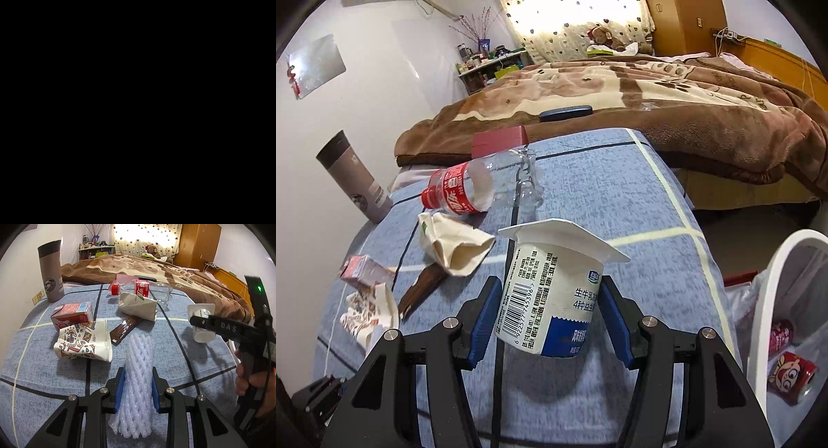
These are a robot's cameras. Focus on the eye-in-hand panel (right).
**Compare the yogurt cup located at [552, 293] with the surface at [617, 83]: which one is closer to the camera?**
The yogurt cup located at [552, 293]

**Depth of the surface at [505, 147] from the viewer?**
About 35.0 cm

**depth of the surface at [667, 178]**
About 19.6 cm

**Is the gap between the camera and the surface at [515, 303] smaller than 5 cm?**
No

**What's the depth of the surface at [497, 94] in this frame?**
About 70.6 cm

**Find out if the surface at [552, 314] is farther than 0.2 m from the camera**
No

